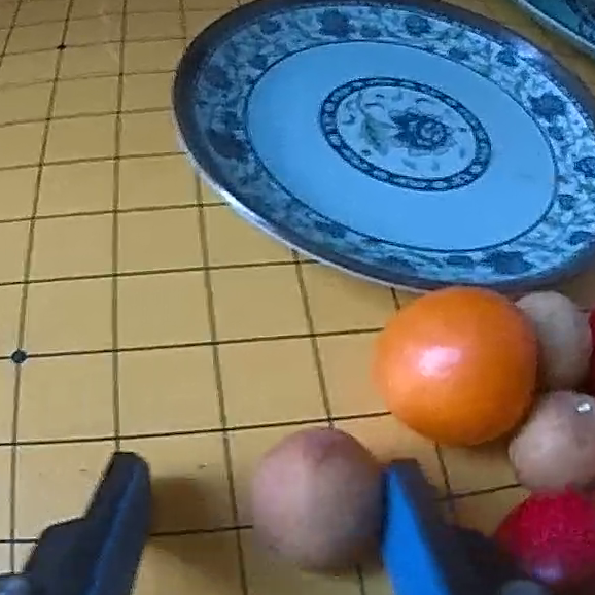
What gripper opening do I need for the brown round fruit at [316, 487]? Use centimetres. Around 2.4cm across.
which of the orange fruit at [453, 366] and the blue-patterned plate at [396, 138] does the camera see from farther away That would be the blue-patterned plate.
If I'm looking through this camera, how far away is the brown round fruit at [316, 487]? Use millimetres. Approximately 109mm.
